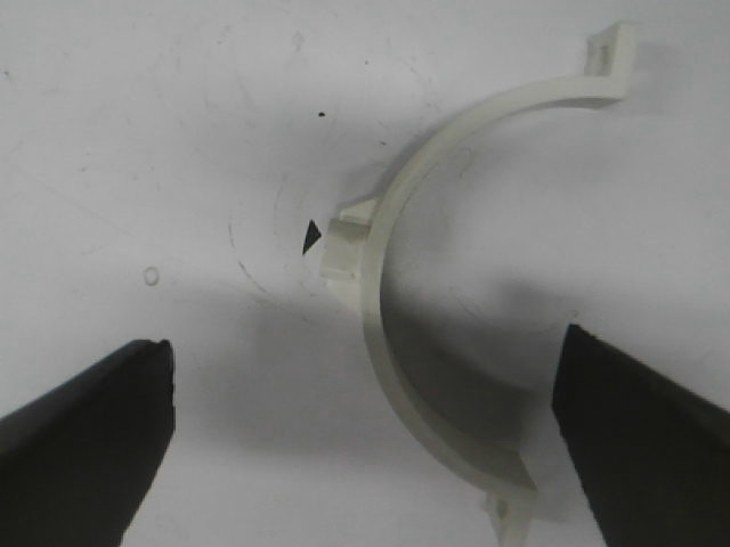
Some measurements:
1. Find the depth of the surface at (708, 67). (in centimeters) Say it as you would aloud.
seventeen centimetres
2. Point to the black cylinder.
black cylinder not visible
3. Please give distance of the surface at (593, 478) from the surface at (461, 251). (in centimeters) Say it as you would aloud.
nine centimetres
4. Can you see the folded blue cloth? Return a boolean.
false
